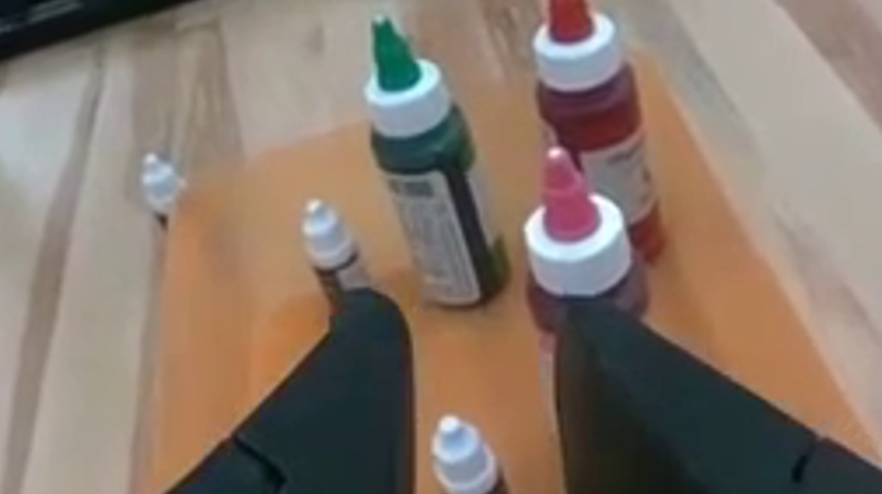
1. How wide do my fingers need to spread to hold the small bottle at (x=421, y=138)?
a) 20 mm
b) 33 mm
b)
